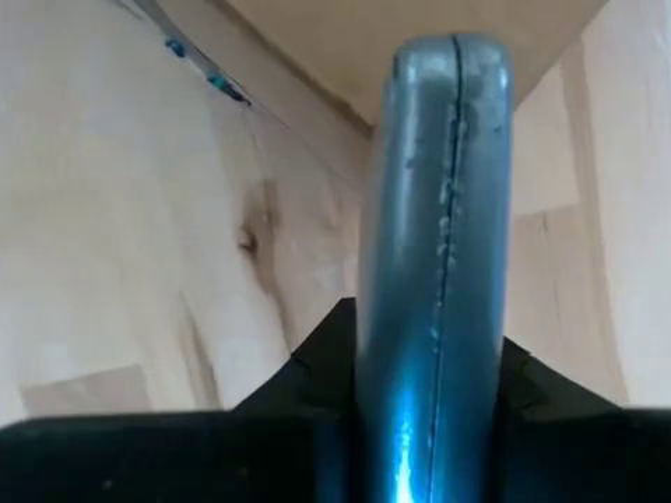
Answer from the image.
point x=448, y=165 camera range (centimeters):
6.2
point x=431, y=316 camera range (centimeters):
6.2
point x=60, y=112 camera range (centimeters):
15.8
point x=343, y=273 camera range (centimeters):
16.7
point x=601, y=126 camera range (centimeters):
16.6
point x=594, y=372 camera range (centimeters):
17.5
